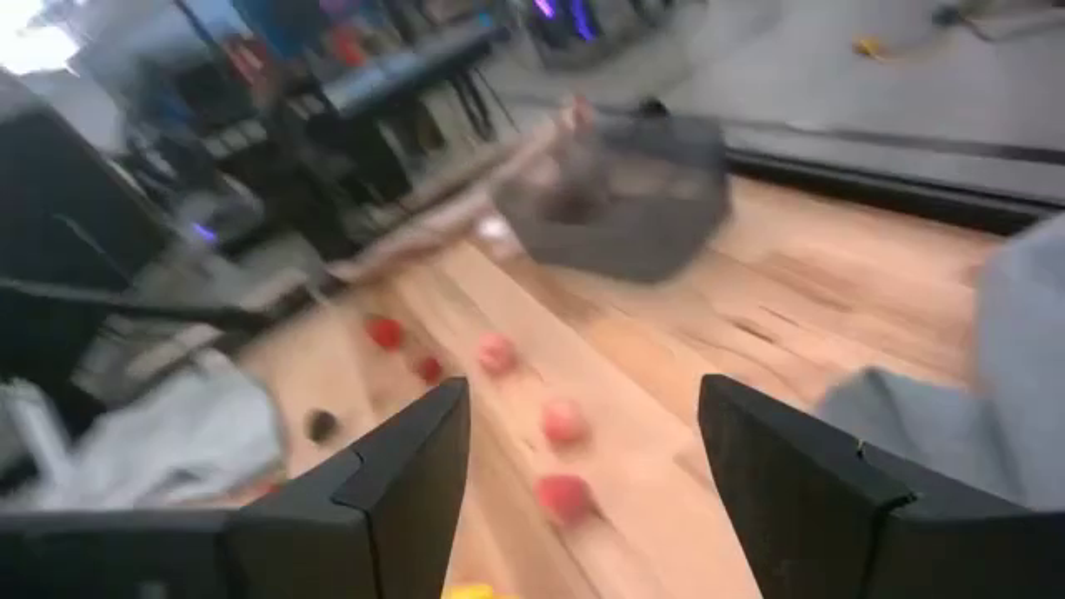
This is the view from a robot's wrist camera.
How wide is the red strawberry @ (563, 491) where the fingers would close on it? [centimetres]

3cm

From where this photo was taken, how far away is the red strawberry @ (563, 491)? [centimetres]

30cm

